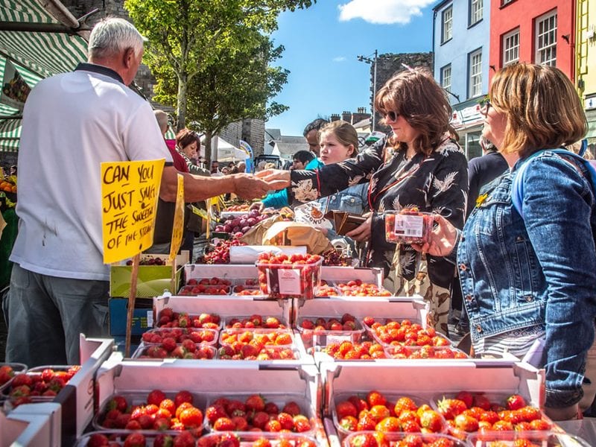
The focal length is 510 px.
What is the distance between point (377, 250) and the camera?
123 inches

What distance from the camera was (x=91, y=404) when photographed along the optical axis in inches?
60.7

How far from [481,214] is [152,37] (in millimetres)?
15699

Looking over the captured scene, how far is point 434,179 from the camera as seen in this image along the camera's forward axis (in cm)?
272

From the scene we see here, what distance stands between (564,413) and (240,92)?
25.2 m

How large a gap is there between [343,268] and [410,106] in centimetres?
119

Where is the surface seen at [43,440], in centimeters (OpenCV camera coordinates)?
(-59, 51, 119)

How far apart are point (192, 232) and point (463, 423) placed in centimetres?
495

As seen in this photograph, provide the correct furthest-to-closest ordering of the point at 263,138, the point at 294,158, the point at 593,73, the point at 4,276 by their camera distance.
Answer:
the point at 263,138
the point at 593,73
the point at 294,158
the point at 4,276

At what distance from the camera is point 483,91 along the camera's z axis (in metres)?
18.8

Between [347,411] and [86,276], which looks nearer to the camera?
[347,411]

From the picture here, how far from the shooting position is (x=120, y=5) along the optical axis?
1028 inches

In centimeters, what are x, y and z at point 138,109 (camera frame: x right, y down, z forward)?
(-73, -52, 234)

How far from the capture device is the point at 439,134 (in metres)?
2.80

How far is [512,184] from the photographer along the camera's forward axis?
5.67ft

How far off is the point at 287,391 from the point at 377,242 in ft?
4.55

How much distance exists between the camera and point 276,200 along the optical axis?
3.44 metres

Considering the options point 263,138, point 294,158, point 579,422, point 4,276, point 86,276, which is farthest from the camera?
point 263,138

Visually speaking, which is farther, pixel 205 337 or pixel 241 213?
pixel 241 213

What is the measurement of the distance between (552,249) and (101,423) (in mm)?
1461

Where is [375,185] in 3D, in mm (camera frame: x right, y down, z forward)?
(472, -228, 3081)

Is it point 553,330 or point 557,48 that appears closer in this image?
point 553,330

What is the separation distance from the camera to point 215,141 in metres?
29.5
